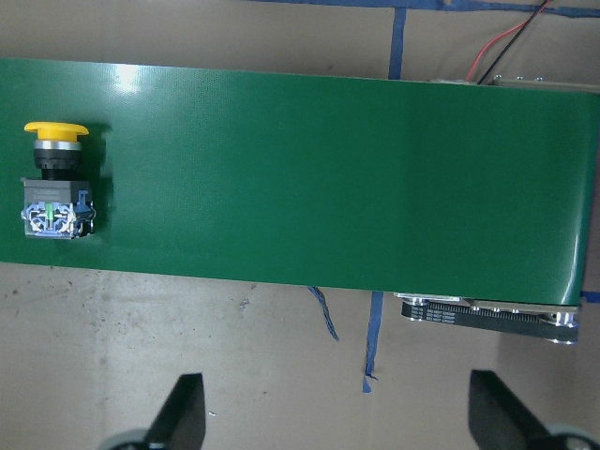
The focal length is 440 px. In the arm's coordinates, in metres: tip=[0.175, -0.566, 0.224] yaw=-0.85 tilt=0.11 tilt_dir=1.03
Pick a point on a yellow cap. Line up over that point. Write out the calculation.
Yellow cap: at (49, 130)
Spot straight below the gripper: (324, 287)
Error right in the picture ~ -0.187 m
Error up in the picture ~ 0.125 m
Picture right, in the arm's axes = (cos(yaw), sin(yaw)) = (cos(-0.85), sin(-0.85)) = (0.660, -0.751)
Picture up, in the arm's axes = (-sin(yaw), cos(yaw)) = (0.751, 0.660)
Move = error right * picture right + error up * picture up = -0.187 * (0.660, -0.751) + 0.125 * (0.751, 0.660) = (-0.030, 0.223) m
Goal = tip + move = (0.175, -0.566) + (-0.030, 0.223) = (0.145, -0.343) m
Distance to move = sqrt((-0.030)**2 + 0.223**2) = 0.225 m
Lined up to begin with (within 0.02 m)? 0.225 >= 0.02, so no
